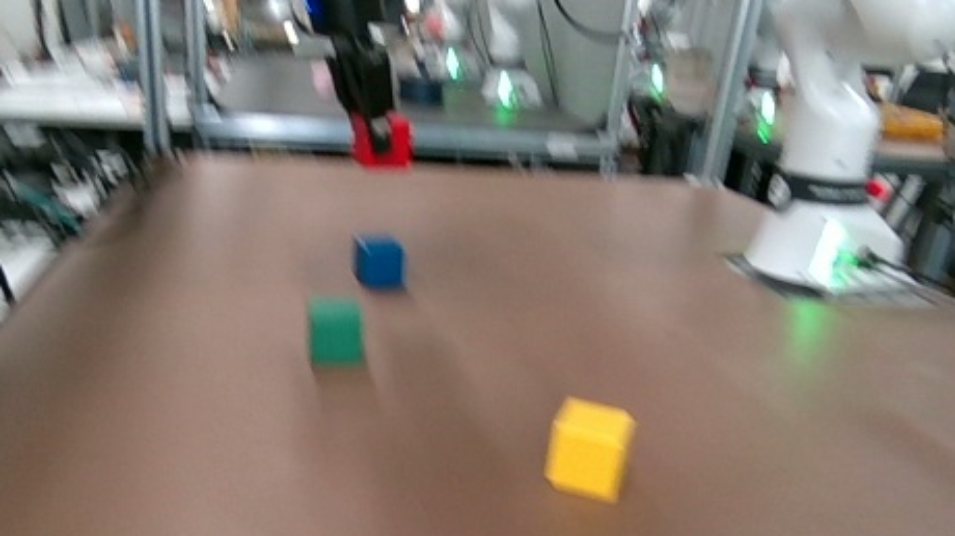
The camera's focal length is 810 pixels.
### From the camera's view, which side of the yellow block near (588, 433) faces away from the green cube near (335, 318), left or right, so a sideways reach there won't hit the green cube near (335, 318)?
right

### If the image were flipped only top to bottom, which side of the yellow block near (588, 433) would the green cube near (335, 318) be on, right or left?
left

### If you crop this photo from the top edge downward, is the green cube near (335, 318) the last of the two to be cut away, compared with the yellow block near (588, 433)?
no

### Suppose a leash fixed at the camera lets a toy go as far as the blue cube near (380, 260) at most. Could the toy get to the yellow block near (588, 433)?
yes

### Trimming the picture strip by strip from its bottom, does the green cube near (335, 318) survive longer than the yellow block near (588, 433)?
yes

